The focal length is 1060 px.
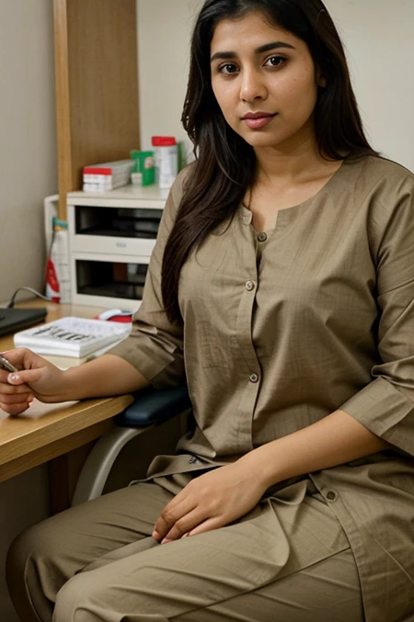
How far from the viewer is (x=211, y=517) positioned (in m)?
1.60

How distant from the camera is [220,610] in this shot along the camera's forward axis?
1.48 meters

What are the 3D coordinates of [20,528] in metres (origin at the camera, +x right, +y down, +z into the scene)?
(-0.42, 0.49, 2.42)

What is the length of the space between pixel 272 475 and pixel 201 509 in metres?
0.12

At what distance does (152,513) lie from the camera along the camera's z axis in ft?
5.82

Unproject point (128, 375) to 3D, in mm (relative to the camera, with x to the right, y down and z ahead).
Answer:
(-138, 113, 1882)

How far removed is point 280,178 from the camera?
1.81 metres

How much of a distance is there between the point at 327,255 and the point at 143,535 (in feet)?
1.79

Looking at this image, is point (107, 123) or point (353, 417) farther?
point (107, 123)

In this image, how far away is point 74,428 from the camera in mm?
1753

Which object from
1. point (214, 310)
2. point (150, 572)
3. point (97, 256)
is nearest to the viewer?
point (150, 572)

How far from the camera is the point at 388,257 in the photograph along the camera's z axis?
1647 mm

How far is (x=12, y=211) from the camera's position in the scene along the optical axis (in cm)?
243

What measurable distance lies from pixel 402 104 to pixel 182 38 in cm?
57

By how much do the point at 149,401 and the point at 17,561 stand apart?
1.15 ft

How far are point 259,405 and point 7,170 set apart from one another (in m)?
0.99

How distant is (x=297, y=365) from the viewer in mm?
1676

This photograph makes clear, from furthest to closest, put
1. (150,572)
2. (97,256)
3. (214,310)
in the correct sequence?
(97,256)
(214,310)
(150,572)

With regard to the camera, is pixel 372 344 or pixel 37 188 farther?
pixel 37 188

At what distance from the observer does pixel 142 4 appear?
2577mm

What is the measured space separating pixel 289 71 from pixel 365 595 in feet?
2.68

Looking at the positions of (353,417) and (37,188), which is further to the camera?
(37,188)

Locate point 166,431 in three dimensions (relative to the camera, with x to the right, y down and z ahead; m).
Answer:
(-0.10, 0.29, 2.54)
